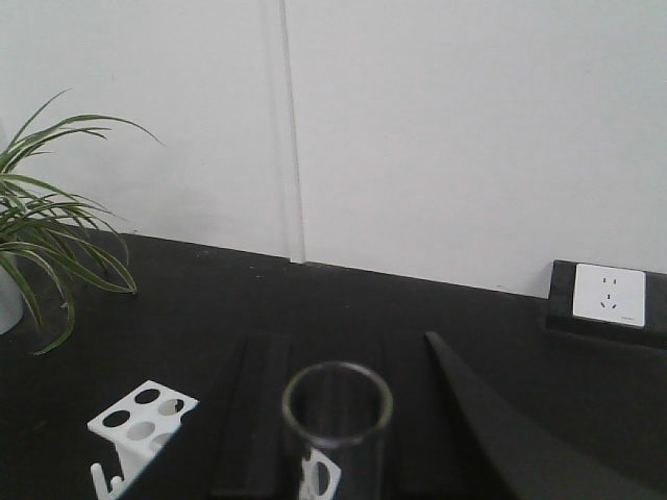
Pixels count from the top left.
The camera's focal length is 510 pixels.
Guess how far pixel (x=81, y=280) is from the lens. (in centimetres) From the viewpoint of this photo, pixel (x=81, y=280) is 93.0 centimetres away.
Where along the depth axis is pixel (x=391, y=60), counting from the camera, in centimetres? From the viewpoint of this photo, pixel (x=391, y=60) is 75.8 centimetres away.
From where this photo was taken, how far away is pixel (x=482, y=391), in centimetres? The distance between the lens and pixel (x=482, y=391) is 9.1 centimetres.
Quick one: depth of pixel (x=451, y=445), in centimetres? In camera coordinates, pixel (x=451, y=445) has a depth of 8.1 centimetres.
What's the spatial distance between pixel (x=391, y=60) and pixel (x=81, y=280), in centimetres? Straight-line distance, pixel (x=391, y=60) to pixel (x=81, y=280): 65.7 centimetres.
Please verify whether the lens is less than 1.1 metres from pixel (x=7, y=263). Yep.
